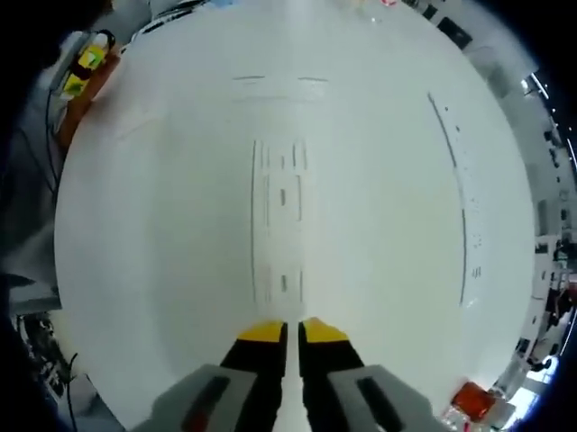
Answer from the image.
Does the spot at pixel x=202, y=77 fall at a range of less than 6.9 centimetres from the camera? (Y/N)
N
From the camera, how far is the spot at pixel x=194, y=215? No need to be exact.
13 centimetres
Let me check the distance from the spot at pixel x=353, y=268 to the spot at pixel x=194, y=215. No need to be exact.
13 centimetres
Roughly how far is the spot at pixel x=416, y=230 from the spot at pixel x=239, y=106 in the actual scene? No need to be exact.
19 centimetres
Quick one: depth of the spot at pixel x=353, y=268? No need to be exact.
13 centimetres
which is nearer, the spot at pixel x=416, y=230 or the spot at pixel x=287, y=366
the spot at pixel x=287, y=366
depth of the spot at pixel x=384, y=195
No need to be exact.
14 centimetres
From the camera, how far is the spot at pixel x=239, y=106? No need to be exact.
14 centimetres
